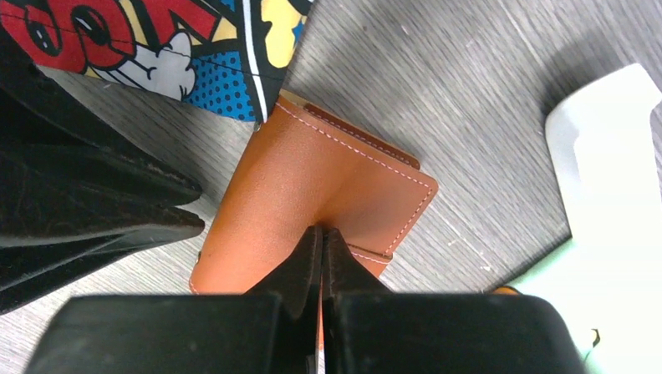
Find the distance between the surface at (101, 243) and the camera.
approximately 4.6 in
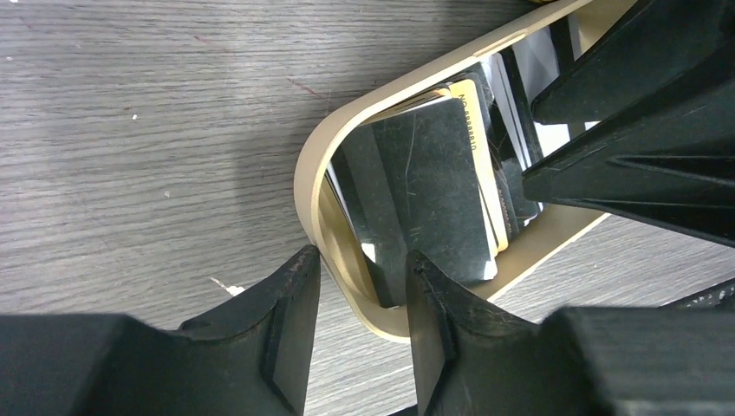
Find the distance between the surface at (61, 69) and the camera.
approximately 4.9 in
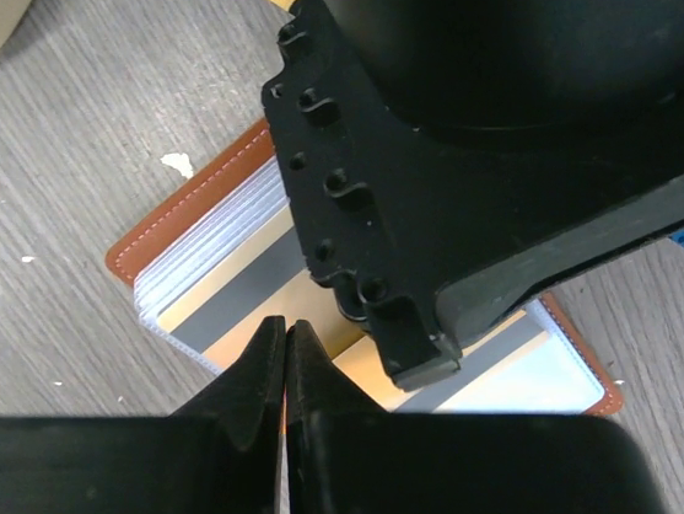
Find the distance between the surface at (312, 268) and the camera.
approximately 3.4 in
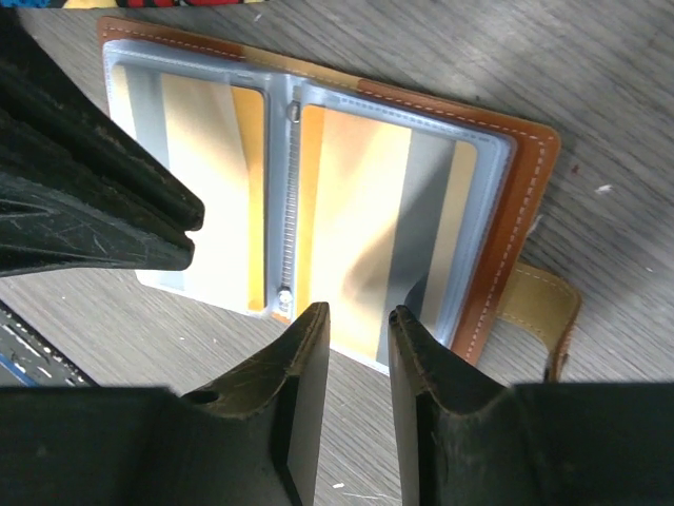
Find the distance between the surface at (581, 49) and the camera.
approximately 4.2 in
